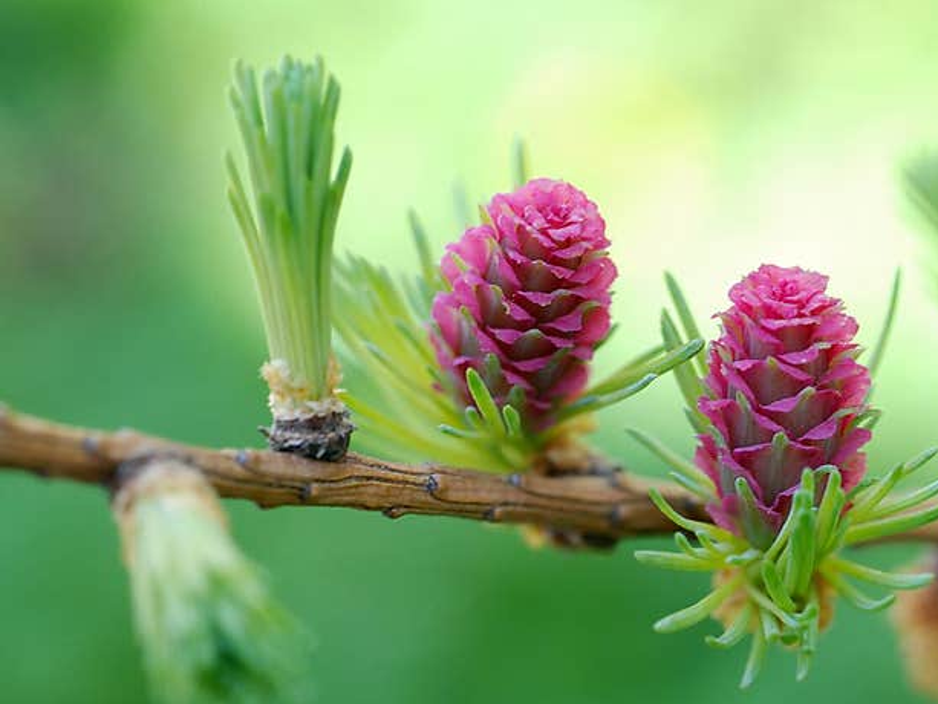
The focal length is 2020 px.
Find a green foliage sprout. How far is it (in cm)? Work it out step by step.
Location: (289, 210)
Edges: (283, 60), (302, 397)
Size in pixels = √((302 - 283)² + (397 - 60)²) = 338 px
True size ≈ 1.8 cm
Distance = focal length · true size / size in pixels = 2020 · 1.8 / 338 = 10.8 cm
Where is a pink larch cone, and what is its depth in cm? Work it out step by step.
Location: (779, 395)
Edges: (758, 542), (801, 270)
Size in pixels = √((801 - 758)² + (542 - 270)²) = 275 px
True size ≈ 1.5 cm
Distance = focal length · true size / size in pixels = 2020 · 1.5 / 275 = 11.0 cm
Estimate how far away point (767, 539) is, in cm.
11.5
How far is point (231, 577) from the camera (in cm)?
9.5
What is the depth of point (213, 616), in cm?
9.4
